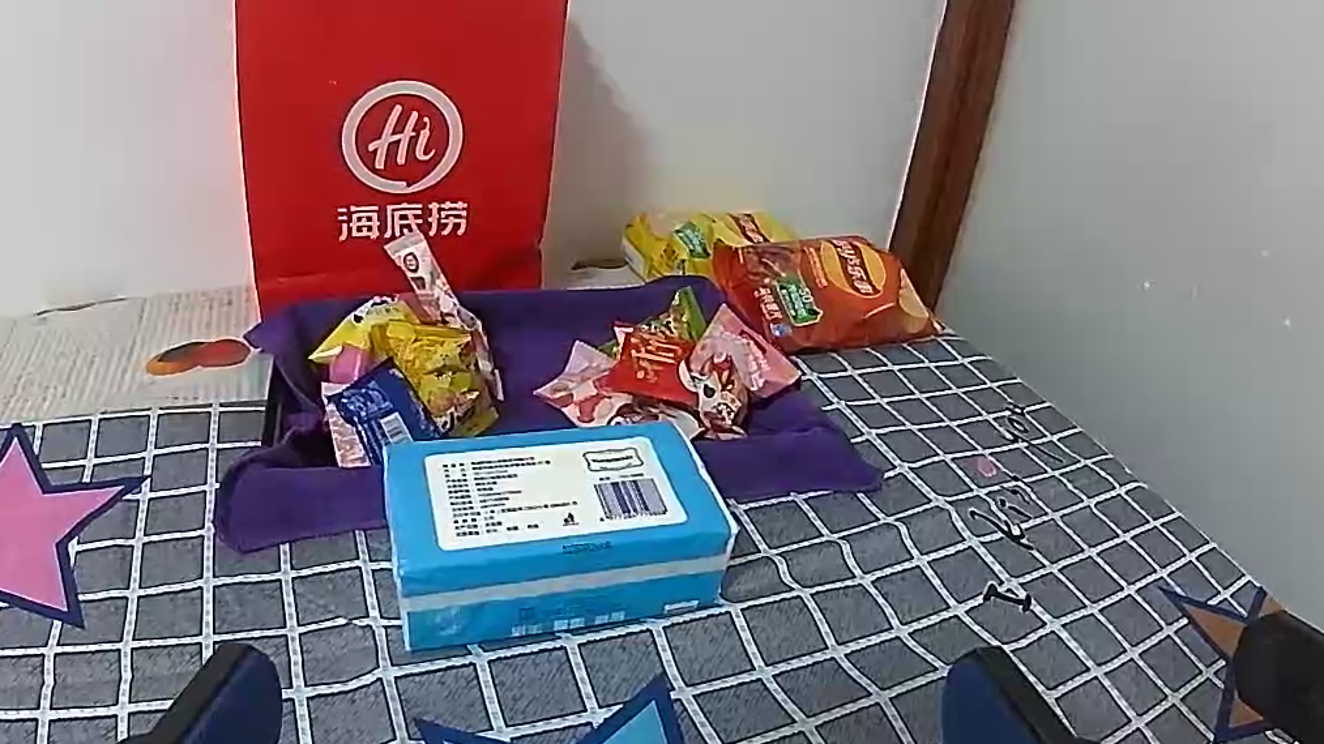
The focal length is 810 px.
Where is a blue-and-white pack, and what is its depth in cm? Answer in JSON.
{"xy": [534, 533], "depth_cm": 35.1}
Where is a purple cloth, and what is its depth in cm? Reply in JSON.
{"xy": [287, 492], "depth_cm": 39.4}
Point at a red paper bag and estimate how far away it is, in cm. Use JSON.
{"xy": [397, 85], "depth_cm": 49.1}
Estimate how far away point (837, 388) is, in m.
0.592
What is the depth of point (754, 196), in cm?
79.6
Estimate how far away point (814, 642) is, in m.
0.387
